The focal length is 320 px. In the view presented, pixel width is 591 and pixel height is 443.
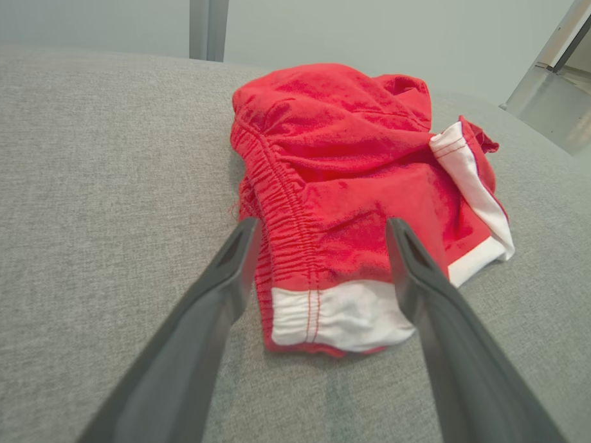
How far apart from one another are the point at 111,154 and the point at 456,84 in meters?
0.998

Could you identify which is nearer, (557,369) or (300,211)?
(300,211)

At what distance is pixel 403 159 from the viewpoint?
0.200 m

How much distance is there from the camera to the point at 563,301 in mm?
216

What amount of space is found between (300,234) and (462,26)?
92.4 centimetres

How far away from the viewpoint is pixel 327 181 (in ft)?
0.496

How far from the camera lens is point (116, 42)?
558 millimetres

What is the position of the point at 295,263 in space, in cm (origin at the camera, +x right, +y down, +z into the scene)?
(0.1, 1.7, 13.2)

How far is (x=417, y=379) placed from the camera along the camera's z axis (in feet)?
0.501

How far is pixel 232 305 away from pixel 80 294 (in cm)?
9.5

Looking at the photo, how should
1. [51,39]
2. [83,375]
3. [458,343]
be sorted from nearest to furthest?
[458,343], [83,375], [51,39]

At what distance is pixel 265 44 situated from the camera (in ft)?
2.161

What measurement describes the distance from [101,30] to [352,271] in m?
0.645

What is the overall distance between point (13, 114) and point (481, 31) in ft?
3.317

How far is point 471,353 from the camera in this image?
6.2 cm

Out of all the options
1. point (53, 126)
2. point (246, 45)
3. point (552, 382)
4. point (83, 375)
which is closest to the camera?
point (83, 375)

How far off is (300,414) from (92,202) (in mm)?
147

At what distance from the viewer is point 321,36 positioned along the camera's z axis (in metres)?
0.680

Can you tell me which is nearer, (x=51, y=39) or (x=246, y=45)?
(x=51, y=39)

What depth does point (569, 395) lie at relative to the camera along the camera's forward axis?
170mm

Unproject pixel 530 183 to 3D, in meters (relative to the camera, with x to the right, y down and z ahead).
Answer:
(0.257, -0.041, 0.322)

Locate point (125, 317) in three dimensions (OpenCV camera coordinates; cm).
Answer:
(-7.2, 4.0, 13.8)

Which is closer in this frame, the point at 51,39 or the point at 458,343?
the point at 458,343
